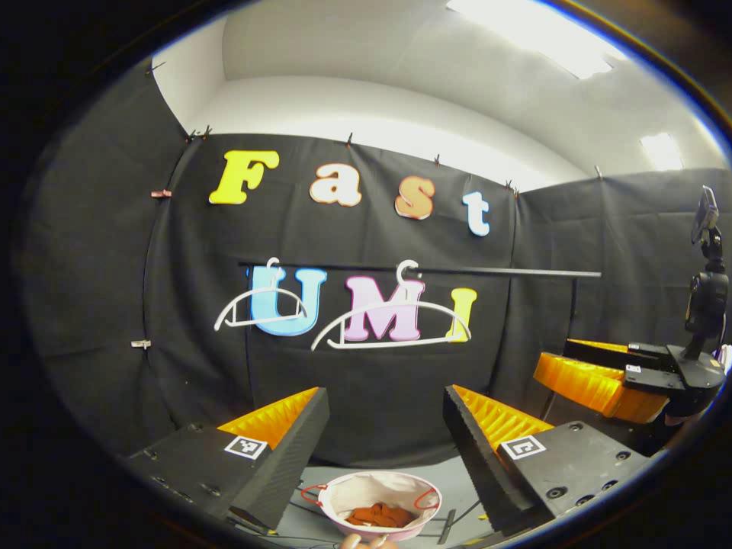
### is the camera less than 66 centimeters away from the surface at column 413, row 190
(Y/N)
N

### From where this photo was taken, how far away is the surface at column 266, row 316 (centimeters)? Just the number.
93.2

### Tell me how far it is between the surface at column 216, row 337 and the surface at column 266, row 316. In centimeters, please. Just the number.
26.1

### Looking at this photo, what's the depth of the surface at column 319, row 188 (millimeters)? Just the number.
1045

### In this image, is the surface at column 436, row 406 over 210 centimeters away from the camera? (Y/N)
N

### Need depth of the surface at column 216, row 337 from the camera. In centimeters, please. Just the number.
87.1

